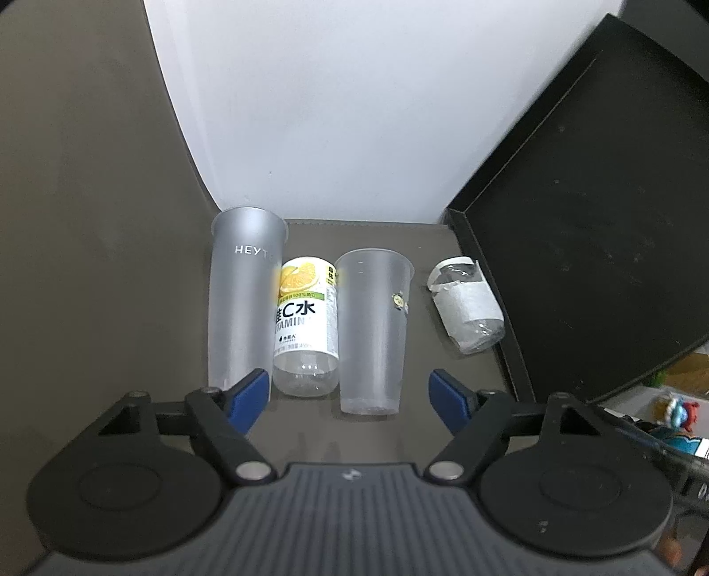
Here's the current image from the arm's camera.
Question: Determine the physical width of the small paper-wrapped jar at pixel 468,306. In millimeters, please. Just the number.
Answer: 67

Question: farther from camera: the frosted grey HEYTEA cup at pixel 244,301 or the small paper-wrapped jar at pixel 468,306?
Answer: small paper-wrapped jar

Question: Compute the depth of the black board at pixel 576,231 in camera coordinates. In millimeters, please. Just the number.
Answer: 313

